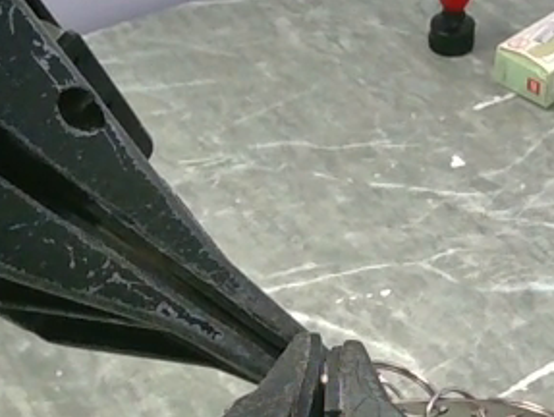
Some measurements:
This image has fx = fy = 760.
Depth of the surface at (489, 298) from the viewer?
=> 47.9 centimeters.
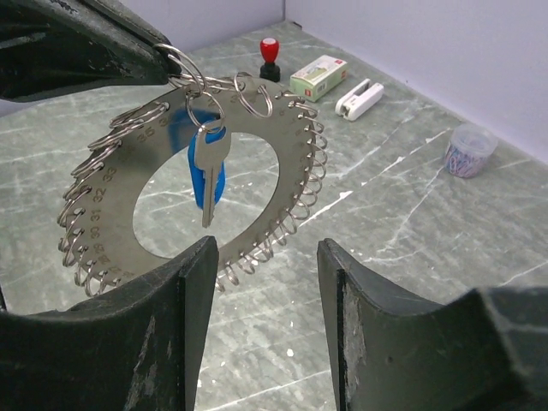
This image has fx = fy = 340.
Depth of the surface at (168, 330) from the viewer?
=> 8.1 centimeters.
